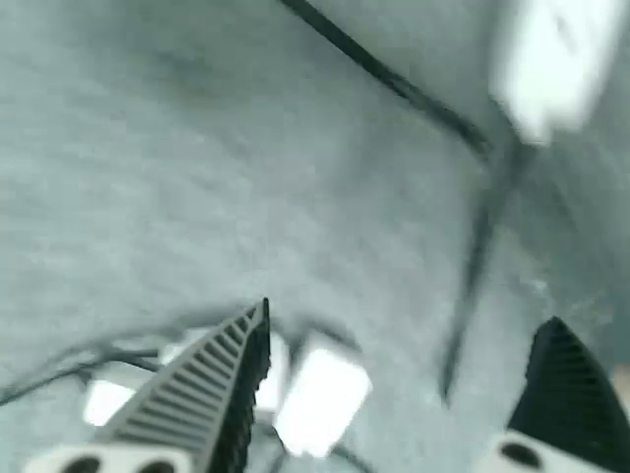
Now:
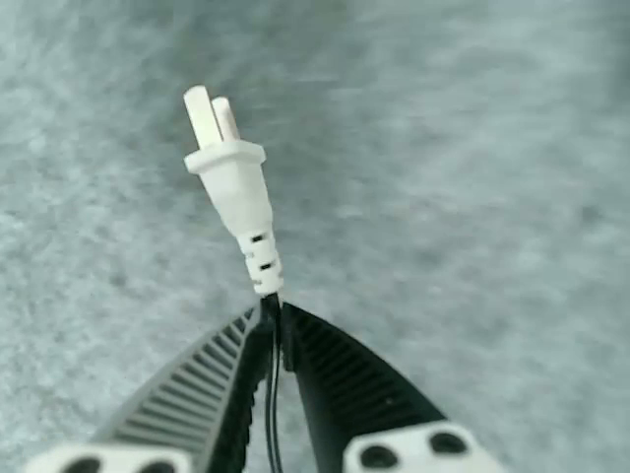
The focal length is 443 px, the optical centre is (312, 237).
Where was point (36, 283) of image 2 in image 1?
out of view
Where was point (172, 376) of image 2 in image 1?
on the gripper
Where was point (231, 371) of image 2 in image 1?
on the gripper
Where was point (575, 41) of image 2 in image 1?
out of view
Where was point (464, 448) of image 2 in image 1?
on the gripper
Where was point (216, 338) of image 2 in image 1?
on the gripper
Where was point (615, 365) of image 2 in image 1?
out of view
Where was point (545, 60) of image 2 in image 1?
out of view
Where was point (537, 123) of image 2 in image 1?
out of view
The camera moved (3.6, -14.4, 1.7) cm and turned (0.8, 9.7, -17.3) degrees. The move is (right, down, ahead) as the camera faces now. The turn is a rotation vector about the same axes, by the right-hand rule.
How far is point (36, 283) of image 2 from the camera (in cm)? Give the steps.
In image 1: out of view, so can't triangulate
Depth ≈ 14.7 cm
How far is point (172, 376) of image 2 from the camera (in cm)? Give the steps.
In image 1: it moves with the camera, so can't triangulate
Depth ≈ 9.4 cm
